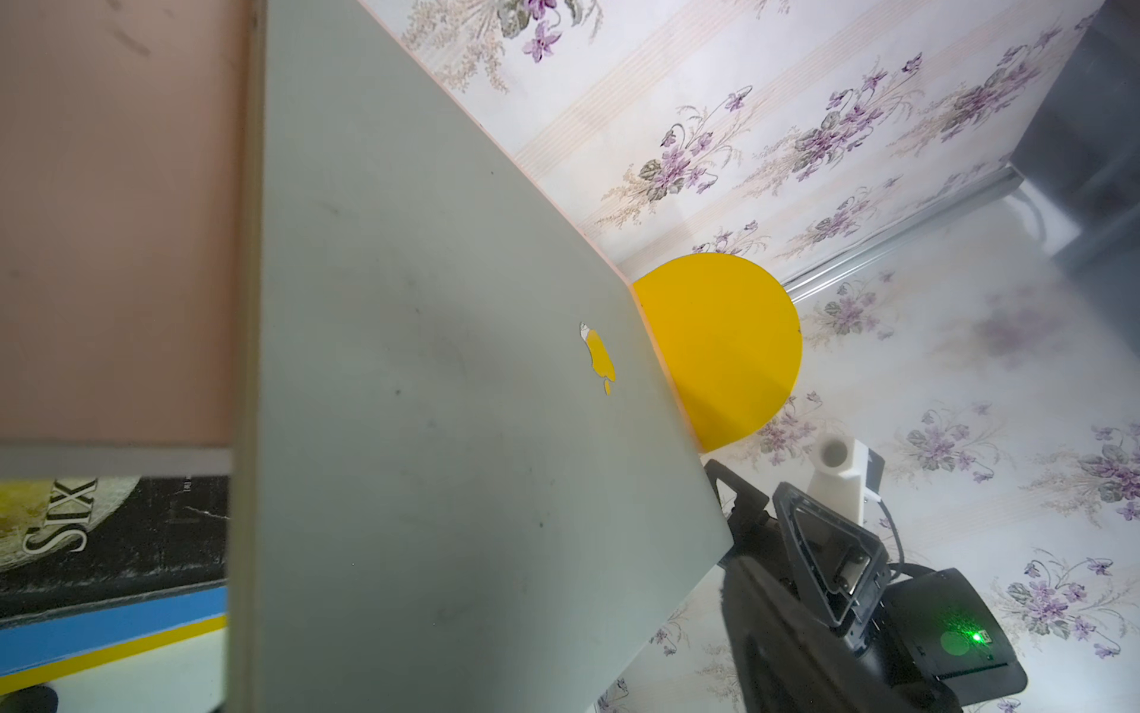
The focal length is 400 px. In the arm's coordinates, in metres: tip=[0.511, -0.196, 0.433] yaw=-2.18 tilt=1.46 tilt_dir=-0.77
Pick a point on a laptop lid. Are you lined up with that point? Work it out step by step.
Laptop lid: pixel (461, 402)
Where the gripper would land if lowered straight down: (533, 588)
Error right in the image ≈ -0.036 m
Error up in the image ≈ 0.030 m
Image right, in the arm's axes = (cos(yaw), sin(yaw)) = (cos(-2.18), sin(-2.18)) = (-0.572, -0.820)
Image up, in the arm's axes = (-sin(yaw), cos(yaw)) = (0.820, -0.572)
Move = error right · image right + error up · image up = -0.036 · (-0.572, -0.820) + 0.030 · (0.820, -0.572) = (0.045, 0.012) m
Target = tip + move = (0.511, -0.196) + (0.045, 0.012) = (0.556, -0.184) m
Length of the move = √(0.045² + 0.012²) = 0.047 m
Lined up (within 0.02 m)? 0.047 ≥ 0.02, so no
